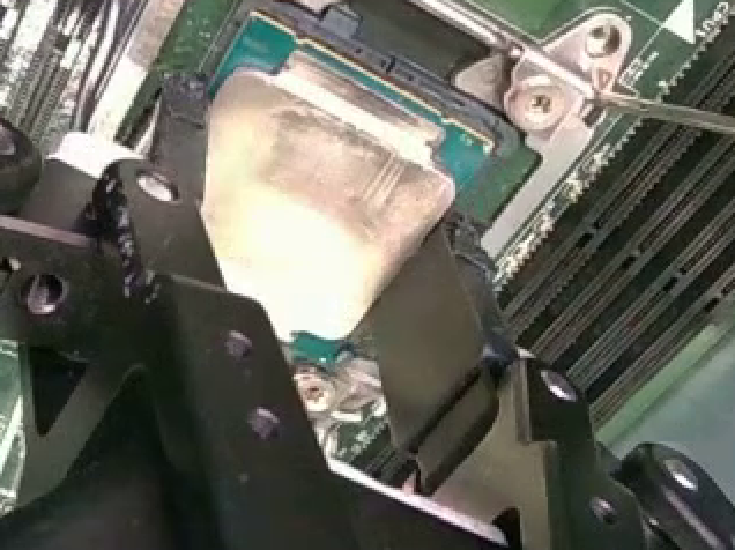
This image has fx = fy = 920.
Of the surface at [229, 186] and the surface at [1, 366], the one with the larger depth is the surface at [1, 366].
The 3D distance between the surface at [609, 188] and the surface at [232, 10] comes to 7.2 cm.
The range from the camera to the surface at [350, 400] is 18.4 cm.
The range from the camera to the surface at [232, 10] is 13.7 cm.
